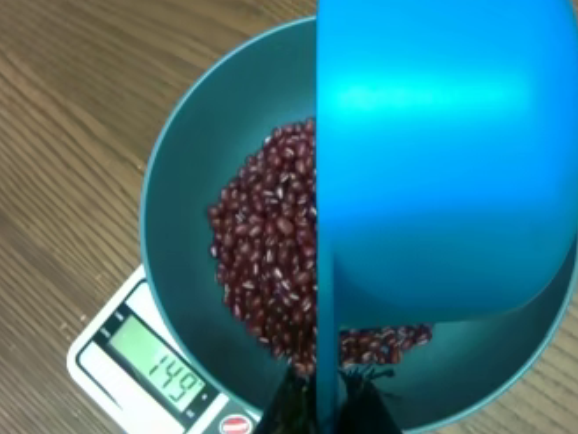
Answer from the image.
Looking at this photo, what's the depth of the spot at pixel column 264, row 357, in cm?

24.3 cm

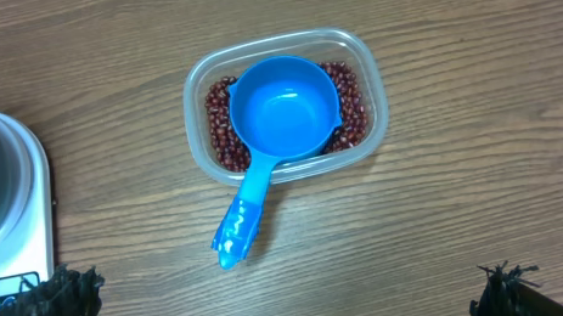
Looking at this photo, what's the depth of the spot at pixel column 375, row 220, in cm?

36.3 cm

